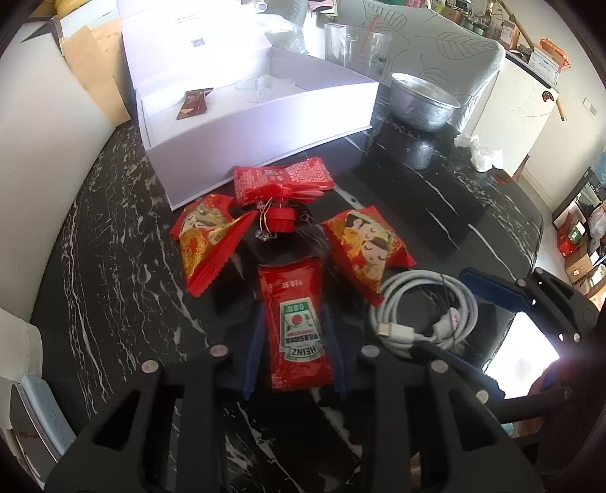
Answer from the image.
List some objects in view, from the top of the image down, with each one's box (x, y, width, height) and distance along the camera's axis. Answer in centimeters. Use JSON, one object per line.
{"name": "white cardboard box", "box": [119, 0, 259, 210], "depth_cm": 14.3}
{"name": "silver metal bowl", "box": [390, 73, 71, 59], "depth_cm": 20.0}
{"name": "brown candy wrapper", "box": [176, 88, 37, 32], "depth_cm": 24.7}
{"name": "red ketchup packet", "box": [233, 157, 102, 49], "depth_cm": 17.8}
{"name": "red ketchup packet", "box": [170, 194, 88, 103], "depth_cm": 11.0}
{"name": "red ketchup packet", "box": [322, 206, 94, 100], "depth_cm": 12.0}
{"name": "red ketchup packet", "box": [259, 258, 74, 133], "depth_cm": 12.6}
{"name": "white coiled cable", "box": [370, 270, 108, 87], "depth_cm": 11.1}

